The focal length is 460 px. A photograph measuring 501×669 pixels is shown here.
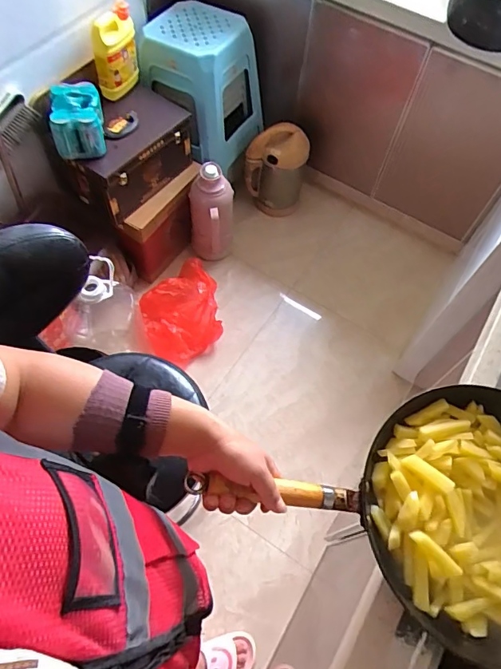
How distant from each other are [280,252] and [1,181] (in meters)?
0.924

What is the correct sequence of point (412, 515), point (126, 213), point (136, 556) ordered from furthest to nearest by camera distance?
point (126, 213), point (412, 515), point (136, 556)

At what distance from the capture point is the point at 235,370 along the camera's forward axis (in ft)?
4.984

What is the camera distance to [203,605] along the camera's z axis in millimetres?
530

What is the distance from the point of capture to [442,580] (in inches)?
21.94

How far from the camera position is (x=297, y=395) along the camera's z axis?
1.486m

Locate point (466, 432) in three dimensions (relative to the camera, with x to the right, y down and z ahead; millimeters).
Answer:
(288, 130, 618)

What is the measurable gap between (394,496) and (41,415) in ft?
1.393

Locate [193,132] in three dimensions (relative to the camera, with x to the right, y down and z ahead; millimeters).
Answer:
(-189, -669, 1539)

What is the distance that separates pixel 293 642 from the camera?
115.4 centimetres

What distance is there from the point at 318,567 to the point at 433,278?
1079 mm

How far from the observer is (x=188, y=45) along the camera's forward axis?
1374mm

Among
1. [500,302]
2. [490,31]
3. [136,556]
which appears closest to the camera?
[136,556]

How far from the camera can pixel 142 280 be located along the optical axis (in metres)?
1.639

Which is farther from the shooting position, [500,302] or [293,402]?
[293,402]

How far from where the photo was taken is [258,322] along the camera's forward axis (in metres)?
1.595

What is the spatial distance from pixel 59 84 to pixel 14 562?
1.321 m

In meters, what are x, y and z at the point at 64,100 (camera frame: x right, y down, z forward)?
(-0.488, -0.614, 1.215)

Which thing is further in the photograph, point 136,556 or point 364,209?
point 364,209

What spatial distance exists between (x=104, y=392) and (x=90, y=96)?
105.7 cm

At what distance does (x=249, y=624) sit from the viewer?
3.882ft

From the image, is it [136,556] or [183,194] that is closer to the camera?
[136,556]

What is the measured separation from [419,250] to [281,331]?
0.651m
